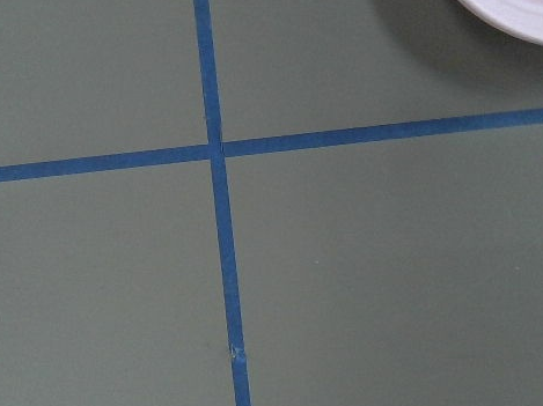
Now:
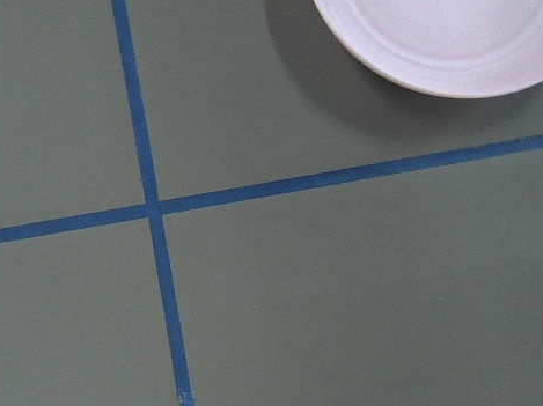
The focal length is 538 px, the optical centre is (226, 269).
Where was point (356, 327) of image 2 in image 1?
[424, 292]
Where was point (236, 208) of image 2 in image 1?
[305, 156]
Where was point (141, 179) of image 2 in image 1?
[206, 118]
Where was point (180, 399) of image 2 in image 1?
[231, 355]
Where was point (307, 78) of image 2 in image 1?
[394, 17]
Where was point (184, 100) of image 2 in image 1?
[258, 33]
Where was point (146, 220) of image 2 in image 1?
[208, 162]
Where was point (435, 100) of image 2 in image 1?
[533, 50]
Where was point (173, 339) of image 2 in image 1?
[228, 291]
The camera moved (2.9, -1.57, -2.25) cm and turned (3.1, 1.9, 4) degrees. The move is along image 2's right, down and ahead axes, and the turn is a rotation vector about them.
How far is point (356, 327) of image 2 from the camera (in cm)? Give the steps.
In image 1: (424, 292)
Lens distortion: small
Without the rotation = (424, 292) rotated by (-3.1, -1.9, -4) degrees = (407, 308)
Shift in x = 407 - 356 = 51 px
Pixels from centre = 407 - 226 = 181 px
Depth = (focal length × move right - pixels from centre × move ahead) / shift = (538 × 2.9 - 181 × (-2.25)) / 51 = (1560.2 - (-407.25)) / 51 = 1967.45 / 51 = 38.6 cm
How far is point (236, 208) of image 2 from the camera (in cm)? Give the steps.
In image 1: (305, 156)
Lens distortion: small
Without the rotation = (305, 156) rotated by (-3.1, -1.9, -4) degrees = (279, 182)
Shift in x = 279 - 236 = 43 px
Pixels from centre = 279 - 226 = 53 px
Depth = (focal length × move right - pixels from centre × move ahead) / shift = (538 × 2.9 - 53 × (-2.25)) / 43 = (1560.2 - (-119.25)) / 43 = 1679.45 / 43 = 39.1 cm
